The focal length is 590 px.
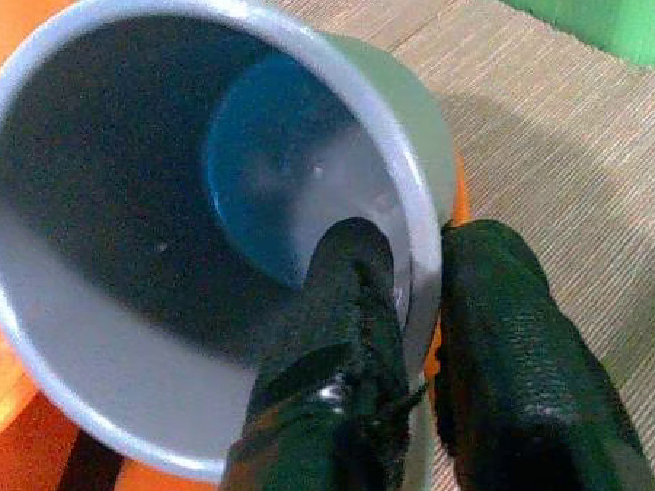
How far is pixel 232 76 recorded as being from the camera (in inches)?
5.71

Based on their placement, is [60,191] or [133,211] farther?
[133,211]

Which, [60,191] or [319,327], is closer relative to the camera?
[319,327]

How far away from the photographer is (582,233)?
184mm

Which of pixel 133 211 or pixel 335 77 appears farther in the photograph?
pixel 133 211

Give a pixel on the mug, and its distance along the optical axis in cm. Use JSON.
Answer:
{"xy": [181, 206], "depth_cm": 15.2}

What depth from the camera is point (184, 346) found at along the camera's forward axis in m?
0.126

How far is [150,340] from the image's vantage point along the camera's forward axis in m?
0.121

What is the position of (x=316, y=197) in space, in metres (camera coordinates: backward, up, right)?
(-0.156, 0.013, -0.003)

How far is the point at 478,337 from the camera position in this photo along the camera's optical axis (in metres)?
0.069

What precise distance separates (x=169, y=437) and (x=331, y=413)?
0.049 meters

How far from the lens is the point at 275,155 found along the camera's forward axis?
15.6 centimetres

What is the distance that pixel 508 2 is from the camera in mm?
242

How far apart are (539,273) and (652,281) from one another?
113mm

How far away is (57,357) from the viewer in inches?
4.07

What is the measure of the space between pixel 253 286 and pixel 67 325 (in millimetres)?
57

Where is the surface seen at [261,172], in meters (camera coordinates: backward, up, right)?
(-0.158, 0.020, -0.017)

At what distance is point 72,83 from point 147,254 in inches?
2.03
